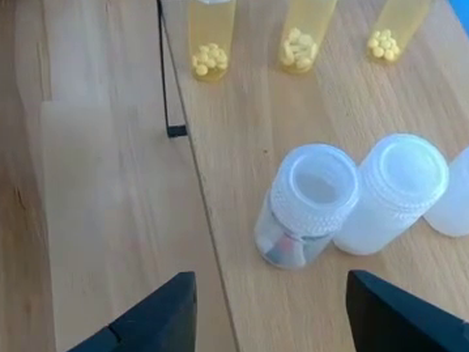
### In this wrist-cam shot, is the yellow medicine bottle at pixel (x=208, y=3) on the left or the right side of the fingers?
left

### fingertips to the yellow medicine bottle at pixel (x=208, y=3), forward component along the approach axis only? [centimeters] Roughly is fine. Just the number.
13

